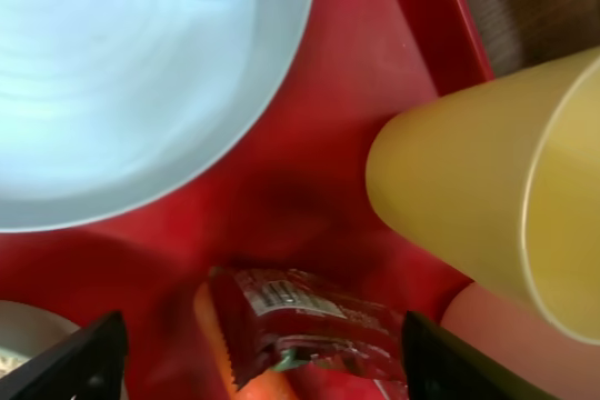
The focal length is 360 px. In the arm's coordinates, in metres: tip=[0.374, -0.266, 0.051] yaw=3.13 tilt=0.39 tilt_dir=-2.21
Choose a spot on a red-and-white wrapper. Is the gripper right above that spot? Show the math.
Red-and-white wrapper: at (300, 317)
Where the gripper would land: (262, 325)
Offset right in the image ≈ 0.012 m
Offset up in the image ≈ -0.001 m
Image right, in the arm's axes = (cos(yaw), sin(yaw)) = (cos(3.13), sin(3.13)) = (-1.000, 0.012)
Image up, in the arm's axes = (-sin(yaw), cos(yaw)) = (-0.012, -1.000)
Move = offset right · image right + offset up · image up = 0.012 · (-1.000, 0.012) + (-0.001) · (-0.012, -1.000) = (-0.012, 0.001) m
Goal = tip + move = (0.374, -0.266) + (-0.012, 0.001) = (0.362, -0.265) m
Distance to move = √((-0.012)² + 0.001²) = 0.012 m
Lined up (within 0.02 m)? 0.012 < 0.02, so yes
